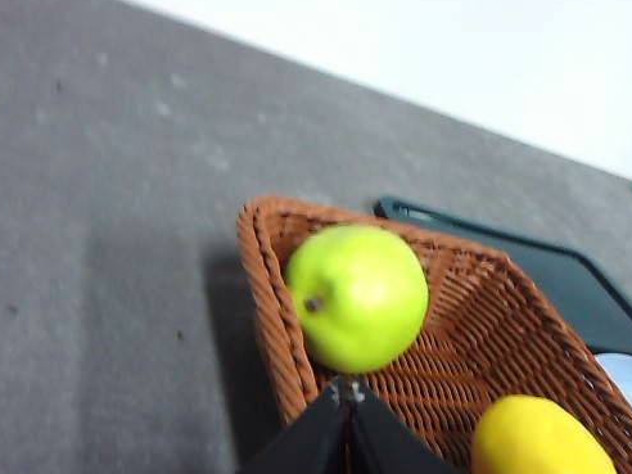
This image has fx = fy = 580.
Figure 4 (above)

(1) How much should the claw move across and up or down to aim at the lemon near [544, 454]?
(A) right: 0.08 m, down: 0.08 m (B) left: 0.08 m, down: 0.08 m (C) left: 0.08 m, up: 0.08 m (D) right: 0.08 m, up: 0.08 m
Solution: (A) right: 0.08 m, down: 0.08 m
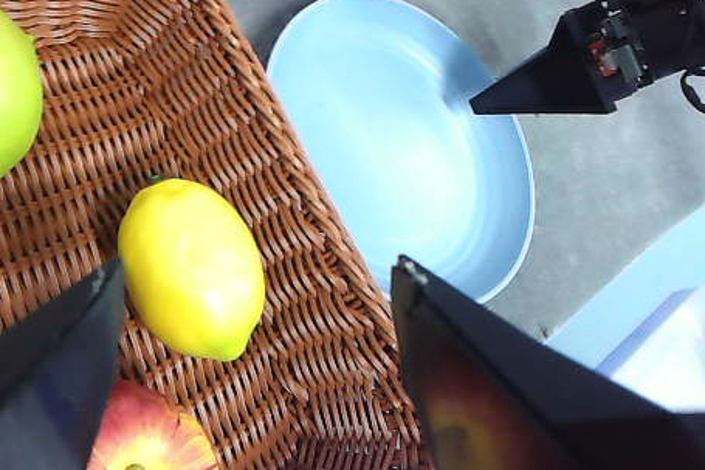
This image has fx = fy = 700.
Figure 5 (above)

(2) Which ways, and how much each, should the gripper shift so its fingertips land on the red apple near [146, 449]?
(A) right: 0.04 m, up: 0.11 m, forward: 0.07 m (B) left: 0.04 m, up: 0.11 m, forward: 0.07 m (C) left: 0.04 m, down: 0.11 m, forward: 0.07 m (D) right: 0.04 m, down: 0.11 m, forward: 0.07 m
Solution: (C) left: 0.04 m, down: 0.11 m, forward: 0.07 m
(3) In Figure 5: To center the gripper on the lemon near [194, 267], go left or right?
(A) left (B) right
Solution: (A) left
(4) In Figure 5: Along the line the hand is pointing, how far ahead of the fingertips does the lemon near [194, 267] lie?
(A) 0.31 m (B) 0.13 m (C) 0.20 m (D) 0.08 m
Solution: (B) 0.13 m
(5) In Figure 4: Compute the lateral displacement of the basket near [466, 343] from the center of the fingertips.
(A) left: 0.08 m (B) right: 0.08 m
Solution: (B) right: 0.08 m
